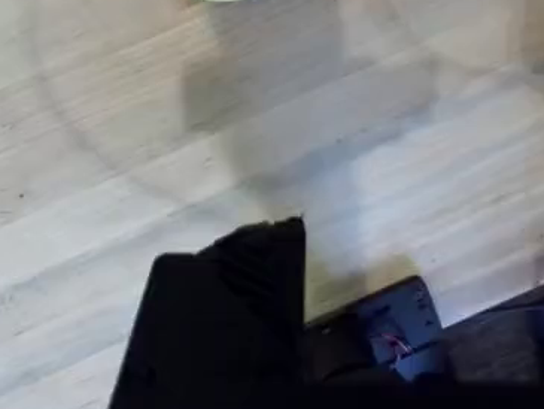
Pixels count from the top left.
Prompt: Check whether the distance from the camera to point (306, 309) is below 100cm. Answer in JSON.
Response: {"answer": true}

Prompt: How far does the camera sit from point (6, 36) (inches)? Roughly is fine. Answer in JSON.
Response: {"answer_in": 15}

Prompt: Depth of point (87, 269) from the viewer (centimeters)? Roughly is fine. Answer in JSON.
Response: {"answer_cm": 46}

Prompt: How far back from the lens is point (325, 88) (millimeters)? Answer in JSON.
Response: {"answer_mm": 422}

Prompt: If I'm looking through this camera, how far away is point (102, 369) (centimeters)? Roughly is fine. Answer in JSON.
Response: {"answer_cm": 50}

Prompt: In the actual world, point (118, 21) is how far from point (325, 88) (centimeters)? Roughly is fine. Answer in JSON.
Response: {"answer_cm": 16}

